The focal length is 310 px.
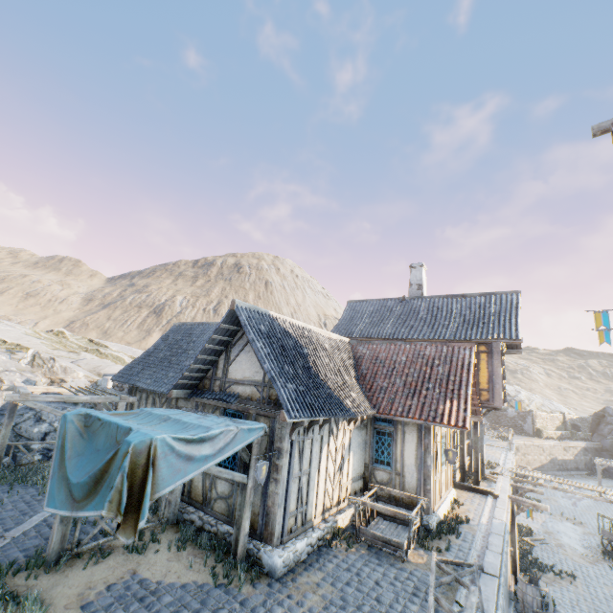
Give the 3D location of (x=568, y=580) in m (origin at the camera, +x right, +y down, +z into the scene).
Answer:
(11.77, 12.33, 13.77)

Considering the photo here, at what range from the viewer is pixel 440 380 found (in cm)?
1155

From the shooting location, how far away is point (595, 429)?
40.7 m

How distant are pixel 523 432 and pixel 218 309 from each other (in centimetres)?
6485

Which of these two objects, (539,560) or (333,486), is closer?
(333,486)

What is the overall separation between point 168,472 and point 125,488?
2.40 feet

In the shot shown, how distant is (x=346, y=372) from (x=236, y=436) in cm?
632

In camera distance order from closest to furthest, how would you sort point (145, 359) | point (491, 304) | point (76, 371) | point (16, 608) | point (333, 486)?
point (16, 608) → point (333, 486) → point (145, 359) → point (491, 304) → point (76, 371)

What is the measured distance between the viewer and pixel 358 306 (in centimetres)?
2108

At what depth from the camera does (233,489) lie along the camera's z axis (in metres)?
8.34

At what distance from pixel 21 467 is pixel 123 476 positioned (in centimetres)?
1004

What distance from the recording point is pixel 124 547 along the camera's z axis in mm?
7297

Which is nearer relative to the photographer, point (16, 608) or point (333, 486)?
point (16, 608)

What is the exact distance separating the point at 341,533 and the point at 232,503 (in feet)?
11.0

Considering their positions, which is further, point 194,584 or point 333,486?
point 333,486

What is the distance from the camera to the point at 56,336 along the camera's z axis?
26531 mm

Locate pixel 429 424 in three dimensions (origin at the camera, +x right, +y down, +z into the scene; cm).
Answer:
(414, 398, 1031)

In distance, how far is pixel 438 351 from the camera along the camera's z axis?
12.7 m

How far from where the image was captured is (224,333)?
9.75 metres

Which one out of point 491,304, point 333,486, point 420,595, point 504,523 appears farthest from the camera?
point 491,304

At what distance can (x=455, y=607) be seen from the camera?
251 inches

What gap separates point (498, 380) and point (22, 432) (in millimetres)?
21068

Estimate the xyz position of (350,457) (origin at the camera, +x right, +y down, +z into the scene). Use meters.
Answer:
(1.50, 5.19, 10.55)
